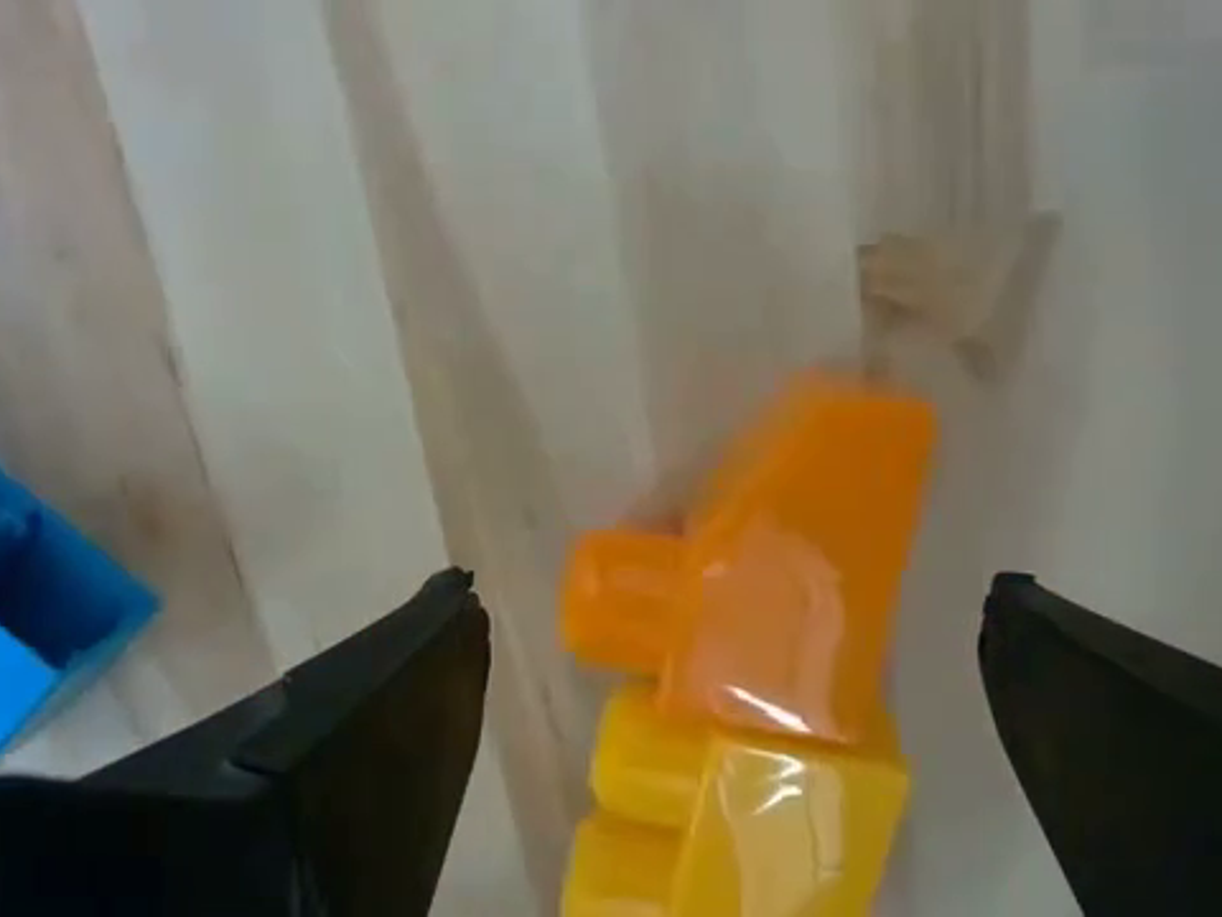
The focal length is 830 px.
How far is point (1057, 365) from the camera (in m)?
0.161
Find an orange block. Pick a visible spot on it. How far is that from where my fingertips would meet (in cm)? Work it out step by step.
Where the fingertips would meet: at (740, 610), depth: about 11.0 cm
Orange block: at (739, 607), depth: about 14.2 cm
Forward = object depth - fingertip depth = 14.2 - 11.0 = 3.2 cm
Right of the fingertips: about 0.3 cm
Down from the fingertips: about 0.5 cm
Total distance = sqrt(forward^2 + right^2 + down^2) = sqrt(3.2^2 + 0.3^2 + 0.5^2) = 3.3 cm
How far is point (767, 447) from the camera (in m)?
0.150
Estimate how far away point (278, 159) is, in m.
0.151
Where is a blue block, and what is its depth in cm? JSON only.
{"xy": [31, 615], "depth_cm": 16.4}
